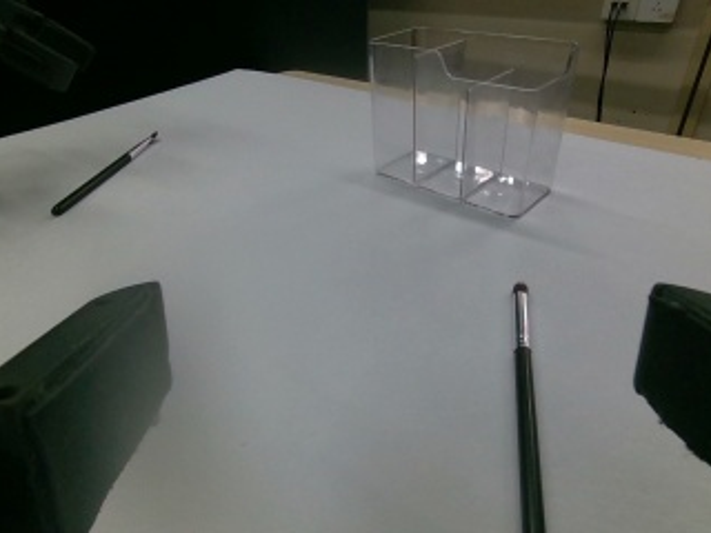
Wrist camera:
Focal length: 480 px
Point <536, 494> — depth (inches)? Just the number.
6.5

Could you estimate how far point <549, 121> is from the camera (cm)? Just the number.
29.8

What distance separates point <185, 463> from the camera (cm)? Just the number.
18.9

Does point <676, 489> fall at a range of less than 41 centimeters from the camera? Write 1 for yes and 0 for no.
1

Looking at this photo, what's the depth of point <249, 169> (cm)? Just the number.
41.2

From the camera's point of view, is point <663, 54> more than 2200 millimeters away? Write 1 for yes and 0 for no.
0

